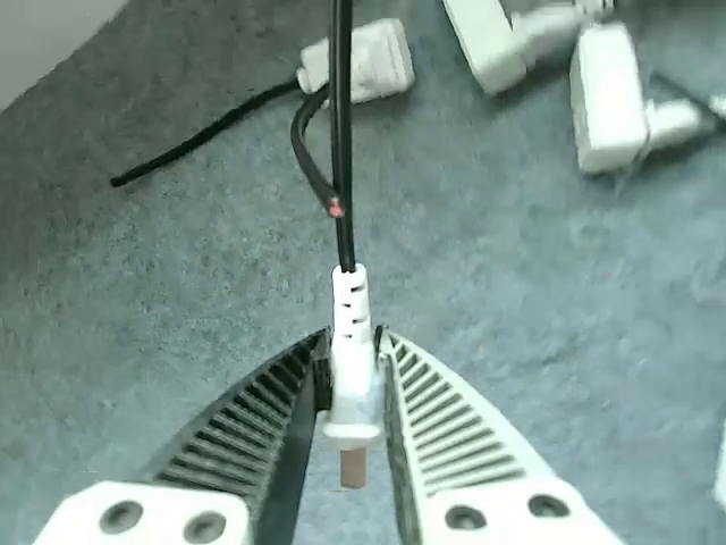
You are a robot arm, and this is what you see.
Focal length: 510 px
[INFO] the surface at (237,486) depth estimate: 0.08 metres
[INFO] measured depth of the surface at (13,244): 0.33 metres
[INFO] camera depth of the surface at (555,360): 0.23 metres
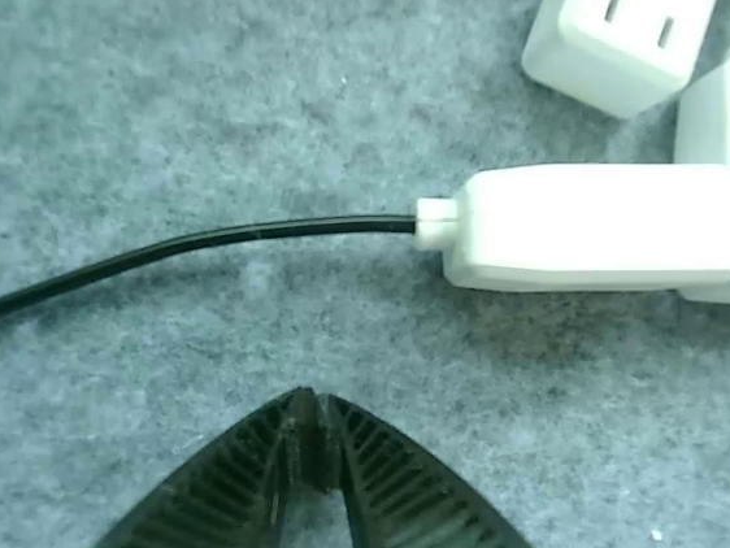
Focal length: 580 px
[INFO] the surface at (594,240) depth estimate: 0.10 metres
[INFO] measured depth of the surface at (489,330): 0.13 metres
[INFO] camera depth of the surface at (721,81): 0.12 metres
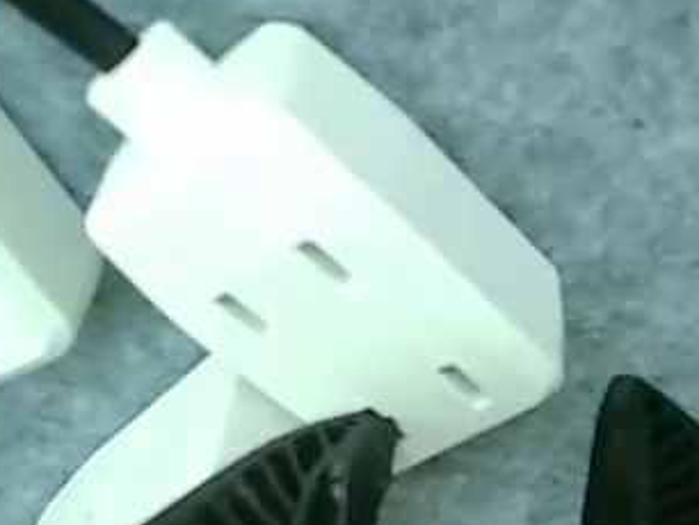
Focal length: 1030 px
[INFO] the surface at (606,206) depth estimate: 0.17 metres
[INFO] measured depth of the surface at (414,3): 0.15 metres
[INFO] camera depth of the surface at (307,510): 0.11 metres
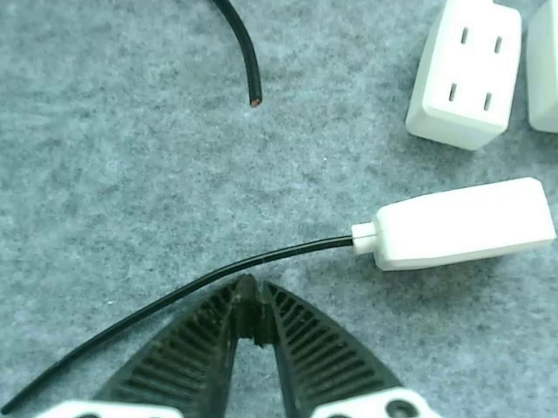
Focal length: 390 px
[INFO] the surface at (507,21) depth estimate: 0.14 metres
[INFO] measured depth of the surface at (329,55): 0.16 metres
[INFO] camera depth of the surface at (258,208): 0.14 metres
